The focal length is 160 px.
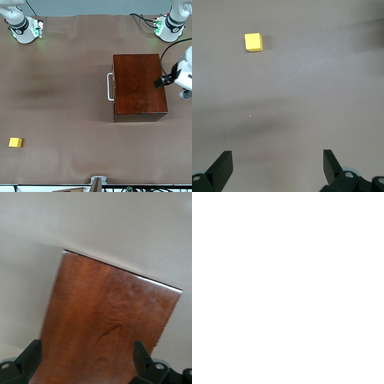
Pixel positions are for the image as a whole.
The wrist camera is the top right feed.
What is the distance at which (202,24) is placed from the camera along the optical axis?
55.7 cm

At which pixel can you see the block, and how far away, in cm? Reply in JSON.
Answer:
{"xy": [254, 42], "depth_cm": 50.8}

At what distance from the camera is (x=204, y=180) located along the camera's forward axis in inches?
3.98

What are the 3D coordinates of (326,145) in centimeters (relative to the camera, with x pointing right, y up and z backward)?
(14.9, -19.1, -60.1)

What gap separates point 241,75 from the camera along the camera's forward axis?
576 millimetres

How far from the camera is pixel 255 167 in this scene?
617 millimetres

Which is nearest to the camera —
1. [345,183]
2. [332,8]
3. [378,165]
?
[345,183]

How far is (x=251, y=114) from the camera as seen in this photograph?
0.592m

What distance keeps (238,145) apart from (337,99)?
16.62 inches

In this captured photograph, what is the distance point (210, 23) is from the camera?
556 millimetres

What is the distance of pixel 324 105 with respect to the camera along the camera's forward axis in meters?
0.583

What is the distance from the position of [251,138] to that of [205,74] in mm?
300

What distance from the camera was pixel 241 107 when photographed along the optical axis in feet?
1.934

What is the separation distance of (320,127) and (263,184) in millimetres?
329

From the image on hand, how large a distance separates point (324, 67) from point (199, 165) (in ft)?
2.052

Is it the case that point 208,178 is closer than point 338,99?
Yes

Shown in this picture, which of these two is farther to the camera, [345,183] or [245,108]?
[245,108]

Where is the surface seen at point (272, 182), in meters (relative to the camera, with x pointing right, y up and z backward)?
(-0.064, -0.350, -0.623)
